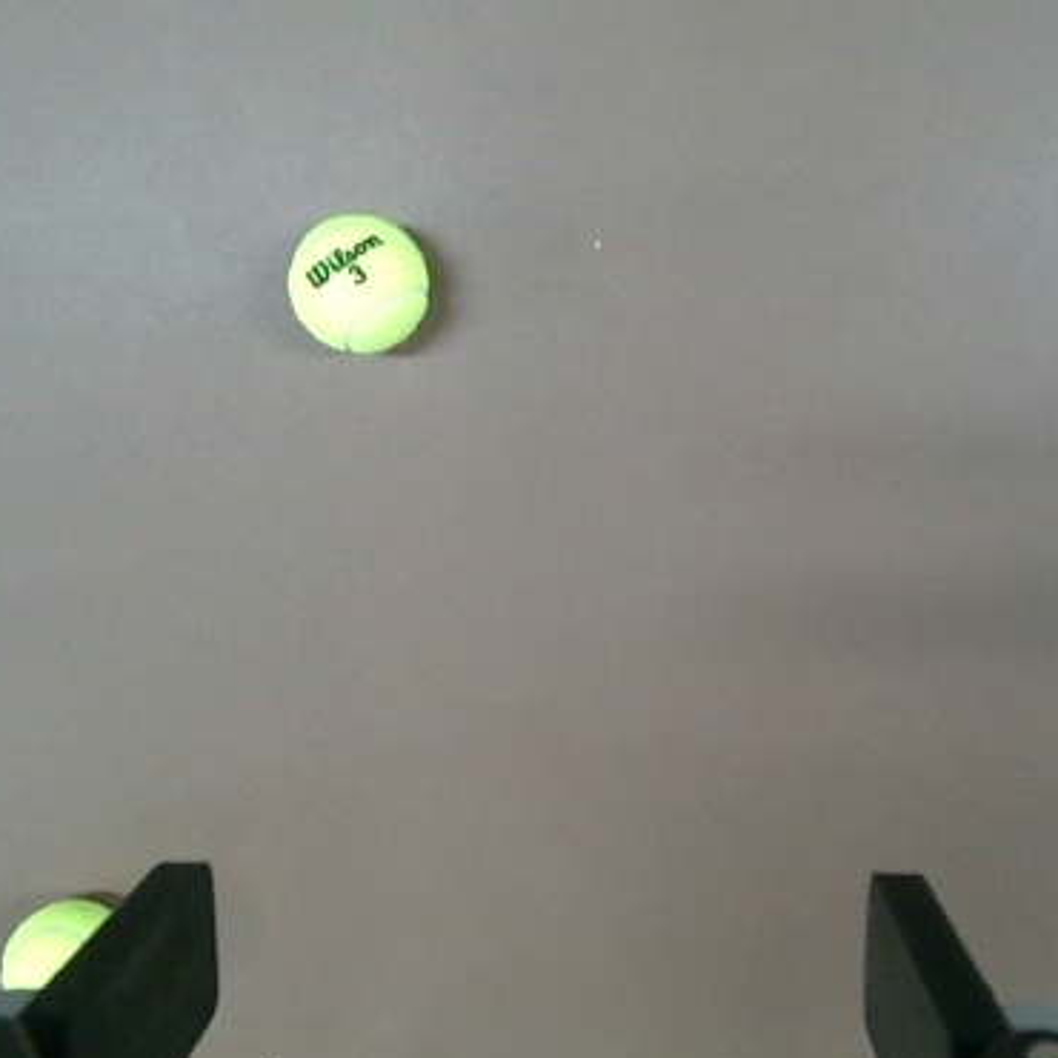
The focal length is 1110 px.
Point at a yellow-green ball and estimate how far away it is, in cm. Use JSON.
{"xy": [358, 281], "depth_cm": 53.7}
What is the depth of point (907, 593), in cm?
62.3
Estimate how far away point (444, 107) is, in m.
0.57
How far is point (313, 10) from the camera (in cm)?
56.5
